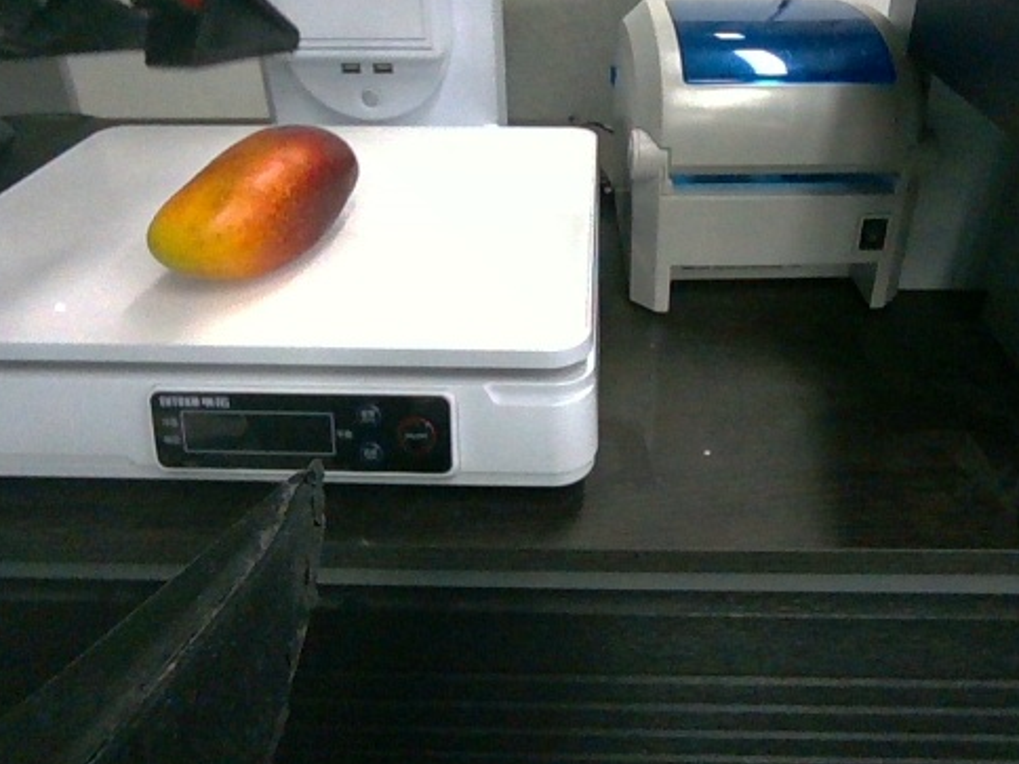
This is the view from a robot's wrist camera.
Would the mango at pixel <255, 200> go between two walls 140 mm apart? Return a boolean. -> True
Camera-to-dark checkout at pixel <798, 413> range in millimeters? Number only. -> 466
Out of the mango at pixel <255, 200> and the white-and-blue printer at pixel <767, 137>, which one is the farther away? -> white-and-blue printer
